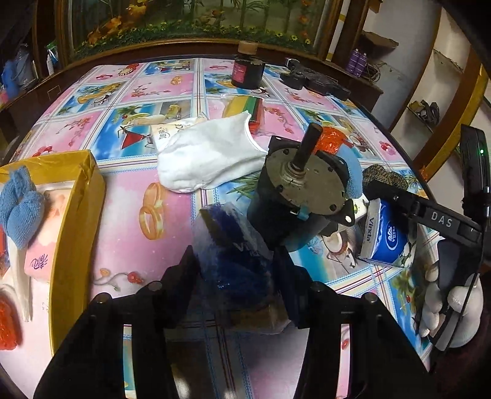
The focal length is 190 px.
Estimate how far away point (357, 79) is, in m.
0.943
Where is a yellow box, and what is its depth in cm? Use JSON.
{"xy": [76, 221], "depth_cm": 9.4}
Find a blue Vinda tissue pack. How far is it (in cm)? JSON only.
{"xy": [386, 236], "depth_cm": 12.0}
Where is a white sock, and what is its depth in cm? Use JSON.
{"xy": [208, 156], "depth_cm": 14.1}
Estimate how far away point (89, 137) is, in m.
0.186
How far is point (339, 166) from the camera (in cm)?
11.9
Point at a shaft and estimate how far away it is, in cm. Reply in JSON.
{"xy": [308, 145], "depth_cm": 9.1}
